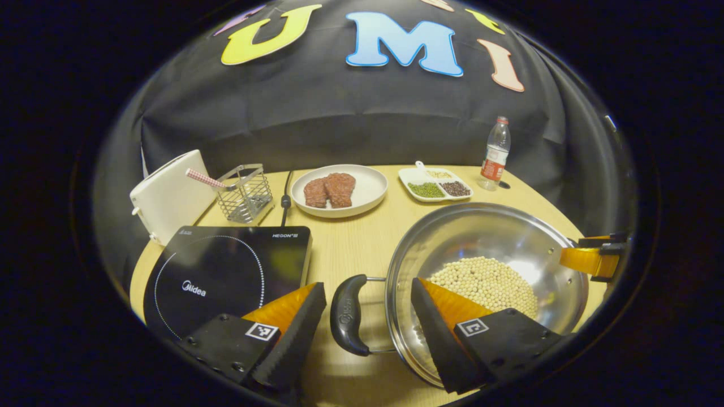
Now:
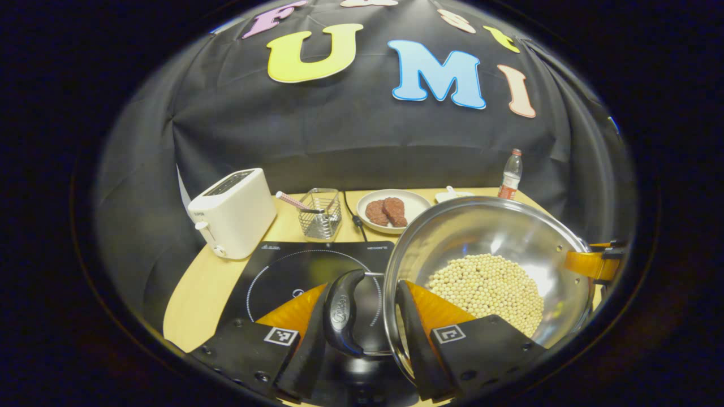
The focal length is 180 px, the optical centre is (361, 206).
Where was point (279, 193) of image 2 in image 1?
[190, 169]
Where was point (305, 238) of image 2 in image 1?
[227, 222]
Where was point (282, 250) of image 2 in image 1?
[193, 235]
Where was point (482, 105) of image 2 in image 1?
[458, 72]
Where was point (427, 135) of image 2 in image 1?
[388, 102]
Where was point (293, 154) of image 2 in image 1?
[238, 132]
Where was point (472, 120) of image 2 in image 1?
[446, 88]
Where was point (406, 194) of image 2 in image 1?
[360, 169]
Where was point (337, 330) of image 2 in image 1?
on the gripper
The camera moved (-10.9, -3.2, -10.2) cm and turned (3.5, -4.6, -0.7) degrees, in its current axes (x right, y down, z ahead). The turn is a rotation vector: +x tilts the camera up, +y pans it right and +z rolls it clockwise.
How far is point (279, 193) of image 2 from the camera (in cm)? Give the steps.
Same point in image 1: (190, 169)
Lens distortion: too large to triangulate
Estimated depth ≈ 31.6 cm
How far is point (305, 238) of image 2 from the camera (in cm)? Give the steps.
Same point in image 1: (227, 222)
Lens distortion: too large to triangulate
Estimated depth ≈ 41.7 cm
